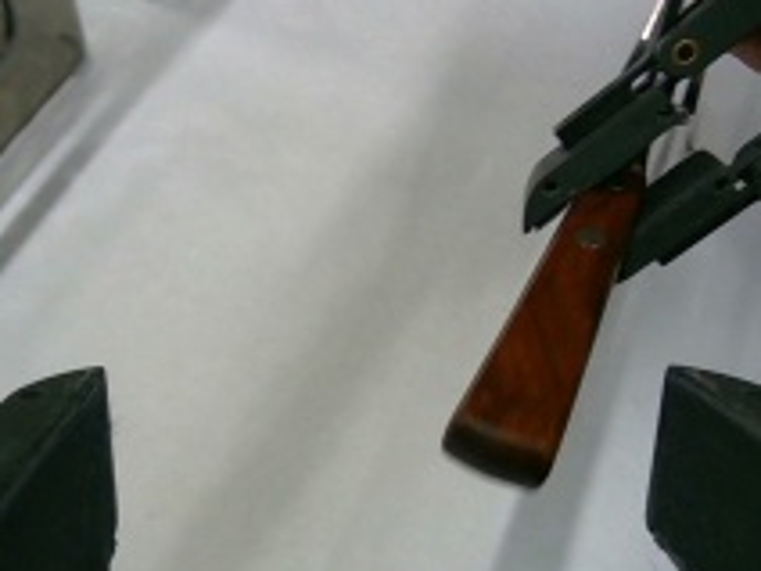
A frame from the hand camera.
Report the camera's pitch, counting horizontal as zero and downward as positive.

57 degrees

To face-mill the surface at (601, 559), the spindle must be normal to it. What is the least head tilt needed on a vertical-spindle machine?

0 degrees

